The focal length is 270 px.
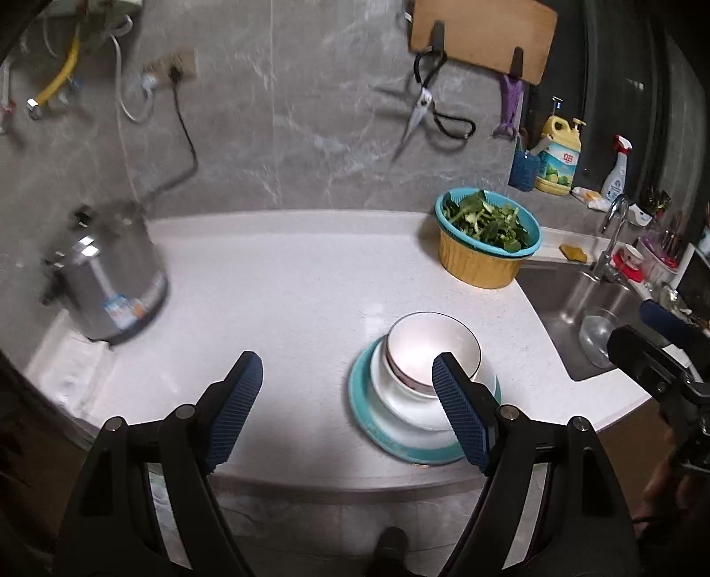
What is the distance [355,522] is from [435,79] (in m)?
1.062

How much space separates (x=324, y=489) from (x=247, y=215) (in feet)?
2.742

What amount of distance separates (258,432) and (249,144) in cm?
78.2

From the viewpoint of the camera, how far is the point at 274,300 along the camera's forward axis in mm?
661

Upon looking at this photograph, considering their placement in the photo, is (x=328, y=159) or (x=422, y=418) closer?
(x=422, y=418)

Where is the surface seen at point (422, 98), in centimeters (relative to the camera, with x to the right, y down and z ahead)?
(20.4, -52.0, 60.3)

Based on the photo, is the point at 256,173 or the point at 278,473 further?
the point at 256,173

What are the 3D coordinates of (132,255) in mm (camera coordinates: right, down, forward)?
(-498, -74, 484)

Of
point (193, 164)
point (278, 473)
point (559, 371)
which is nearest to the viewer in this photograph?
point (278, 473)

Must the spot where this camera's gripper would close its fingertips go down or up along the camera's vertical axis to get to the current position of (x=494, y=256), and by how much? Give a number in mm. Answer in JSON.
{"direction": "up", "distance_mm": 113}

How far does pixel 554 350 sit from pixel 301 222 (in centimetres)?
85.2

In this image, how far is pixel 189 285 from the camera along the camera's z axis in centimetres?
69.3

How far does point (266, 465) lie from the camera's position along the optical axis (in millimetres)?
368

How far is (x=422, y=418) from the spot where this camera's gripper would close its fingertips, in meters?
0.312

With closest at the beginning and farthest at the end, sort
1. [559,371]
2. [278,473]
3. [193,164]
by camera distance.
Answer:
[278,473] < [559,371] < [193,164]

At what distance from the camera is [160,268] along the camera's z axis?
0.631m

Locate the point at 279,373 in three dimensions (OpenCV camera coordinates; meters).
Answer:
(-0.135, 0.170, 0.509)

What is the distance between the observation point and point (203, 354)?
52.7cm

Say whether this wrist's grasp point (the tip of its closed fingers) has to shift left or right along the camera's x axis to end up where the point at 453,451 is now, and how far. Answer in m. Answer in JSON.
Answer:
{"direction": "right", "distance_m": 0.171}

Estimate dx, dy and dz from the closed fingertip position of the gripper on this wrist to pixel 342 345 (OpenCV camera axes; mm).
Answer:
(-11, 86, 434)

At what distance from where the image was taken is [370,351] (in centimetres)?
50.4

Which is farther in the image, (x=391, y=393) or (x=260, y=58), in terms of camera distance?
(x=260, y=58)

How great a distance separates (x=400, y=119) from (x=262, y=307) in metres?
0.658

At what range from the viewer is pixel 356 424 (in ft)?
1.428

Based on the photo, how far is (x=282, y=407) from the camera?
1.492ft

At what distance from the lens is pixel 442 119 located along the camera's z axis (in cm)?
67.4

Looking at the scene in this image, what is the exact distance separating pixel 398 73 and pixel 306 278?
0.652 m
